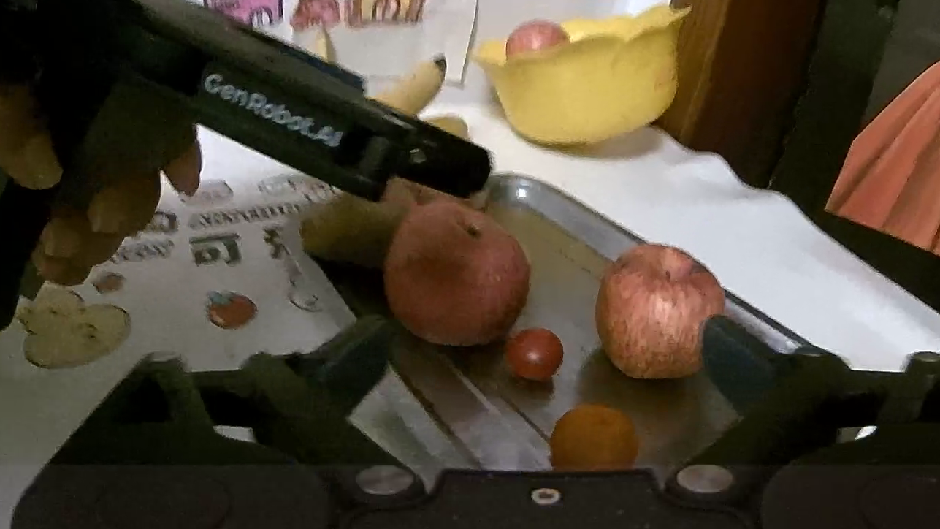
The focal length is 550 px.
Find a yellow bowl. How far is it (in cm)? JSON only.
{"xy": [610, 81], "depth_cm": 44.7}
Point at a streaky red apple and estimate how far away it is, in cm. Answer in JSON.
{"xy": [655, 299], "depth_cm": 23.6}
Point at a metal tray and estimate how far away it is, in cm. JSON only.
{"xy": [493, 417], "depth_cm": 21.9}
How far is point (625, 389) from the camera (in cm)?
24.9
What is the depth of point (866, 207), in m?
0.748
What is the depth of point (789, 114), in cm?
75.4
